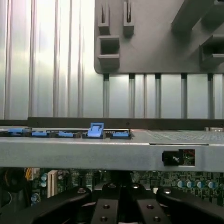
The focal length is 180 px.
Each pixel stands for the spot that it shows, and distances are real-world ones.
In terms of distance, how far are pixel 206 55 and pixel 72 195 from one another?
10.37 inches

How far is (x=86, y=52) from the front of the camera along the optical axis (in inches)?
11.35

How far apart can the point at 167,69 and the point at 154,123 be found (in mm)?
85

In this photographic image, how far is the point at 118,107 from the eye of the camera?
0.929ft

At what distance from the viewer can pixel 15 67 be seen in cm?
29.2

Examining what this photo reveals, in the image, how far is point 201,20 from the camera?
0.905 ft

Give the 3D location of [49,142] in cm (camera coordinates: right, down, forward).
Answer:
(-3.9, 1.9, 11.4)

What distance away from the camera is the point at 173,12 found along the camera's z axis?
0.919 feet

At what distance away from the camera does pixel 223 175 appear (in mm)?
251

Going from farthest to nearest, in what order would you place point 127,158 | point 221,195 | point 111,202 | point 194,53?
1. point 194,53
2. point 221,195
3. point 127,158
4. point 111,202

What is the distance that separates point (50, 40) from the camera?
29.1 centimetres

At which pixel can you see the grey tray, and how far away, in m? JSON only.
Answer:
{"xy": [162, 32], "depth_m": 0.280}

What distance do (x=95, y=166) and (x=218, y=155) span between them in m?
0.074

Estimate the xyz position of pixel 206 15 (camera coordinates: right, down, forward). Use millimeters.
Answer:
(135, -138, 262)

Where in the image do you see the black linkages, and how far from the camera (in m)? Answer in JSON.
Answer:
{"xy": [116, 205], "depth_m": 0.086}

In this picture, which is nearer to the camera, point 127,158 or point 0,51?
point 127,158

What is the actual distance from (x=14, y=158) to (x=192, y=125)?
23.0cm

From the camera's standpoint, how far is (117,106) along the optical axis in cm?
28.3

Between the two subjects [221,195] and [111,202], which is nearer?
[111,202]
